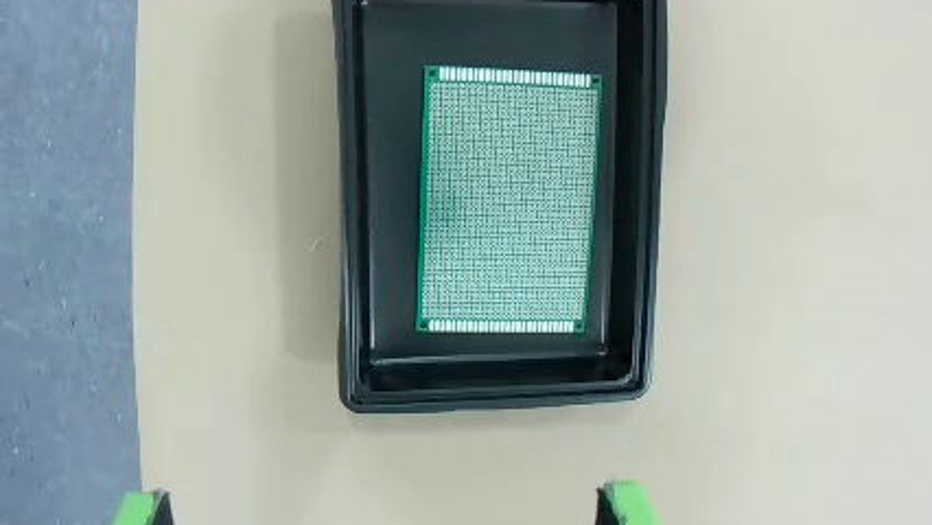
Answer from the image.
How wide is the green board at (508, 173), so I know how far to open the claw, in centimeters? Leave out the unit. 7.9
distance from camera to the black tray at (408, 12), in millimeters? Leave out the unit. 328
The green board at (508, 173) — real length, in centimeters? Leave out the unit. 11.8
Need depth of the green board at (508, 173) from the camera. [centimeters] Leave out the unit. 34.6
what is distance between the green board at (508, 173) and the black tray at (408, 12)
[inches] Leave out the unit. 3.3
